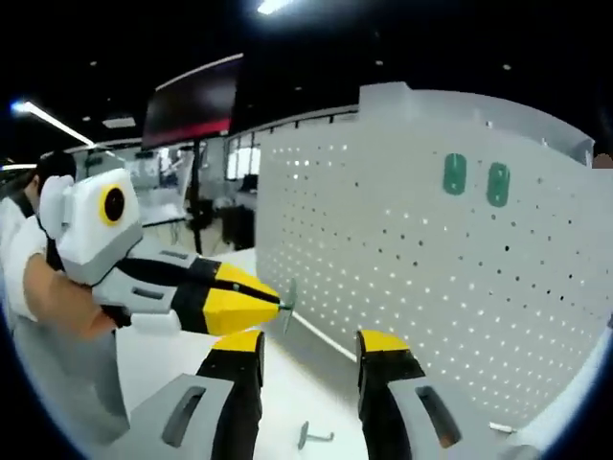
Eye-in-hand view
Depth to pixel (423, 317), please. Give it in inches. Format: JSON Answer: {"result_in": 8.4}
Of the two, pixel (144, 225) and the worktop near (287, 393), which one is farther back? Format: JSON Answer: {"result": "pixel (144, 225)"}
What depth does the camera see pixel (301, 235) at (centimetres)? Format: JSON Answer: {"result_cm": 36.6}
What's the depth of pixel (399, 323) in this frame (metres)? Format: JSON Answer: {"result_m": 0.239}
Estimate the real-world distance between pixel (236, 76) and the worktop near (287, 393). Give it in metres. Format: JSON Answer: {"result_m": 0.891}
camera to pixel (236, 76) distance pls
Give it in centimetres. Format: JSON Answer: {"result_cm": 52.3}
